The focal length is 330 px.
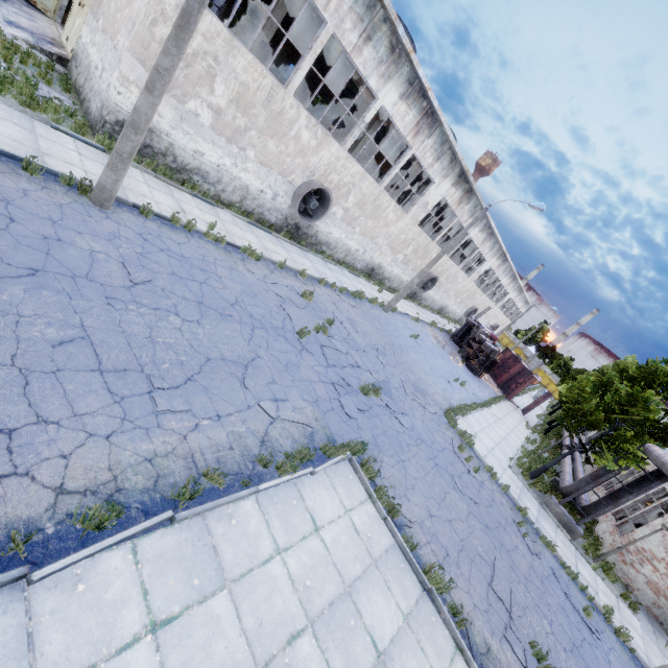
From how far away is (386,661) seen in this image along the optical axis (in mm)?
5258

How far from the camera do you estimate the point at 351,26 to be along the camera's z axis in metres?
12.8

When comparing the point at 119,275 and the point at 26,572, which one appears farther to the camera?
the point at 119,275

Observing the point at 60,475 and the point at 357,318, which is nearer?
the point at 60,475

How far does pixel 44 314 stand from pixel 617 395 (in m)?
20.8

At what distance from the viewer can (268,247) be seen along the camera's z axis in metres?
15.5

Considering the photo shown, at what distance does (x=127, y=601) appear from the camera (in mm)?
3723

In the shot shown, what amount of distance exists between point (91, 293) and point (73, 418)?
286 centimetres

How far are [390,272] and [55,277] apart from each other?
24.4 m

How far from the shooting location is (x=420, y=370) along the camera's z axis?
59.8ft

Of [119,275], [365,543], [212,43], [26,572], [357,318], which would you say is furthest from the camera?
[357,318]

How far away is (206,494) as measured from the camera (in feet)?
17.1

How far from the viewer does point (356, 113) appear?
3588 centimetres

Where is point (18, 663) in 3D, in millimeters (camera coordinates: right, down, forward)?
(-2779, 2898, 2939)

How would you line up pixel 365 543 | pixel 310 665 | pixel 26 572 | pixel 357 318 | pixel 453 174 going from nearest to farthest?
pixel 26 572
pixel 310 665
pixel 365 543
pixel 357 318
pixel 453 174

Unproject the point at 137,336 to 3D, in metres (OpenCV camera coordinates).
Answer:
(-3.83, 0.05, 6.50)

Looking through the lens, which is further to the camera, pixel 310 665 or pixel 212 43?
pixel 212 43

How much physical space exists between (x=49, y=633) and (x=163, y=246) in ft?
27.8

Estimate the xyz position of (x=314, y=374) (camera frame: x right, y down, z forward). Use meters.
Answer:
(-0.59, 1.22, 10.13)

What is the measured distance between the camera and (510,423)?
2450 cm

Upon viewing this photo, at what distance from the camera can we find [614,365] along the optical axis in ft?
90.5

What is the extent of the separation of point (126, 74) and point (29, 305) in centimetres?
931

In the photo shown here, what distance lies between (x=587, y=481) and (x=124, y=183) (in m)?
22.4
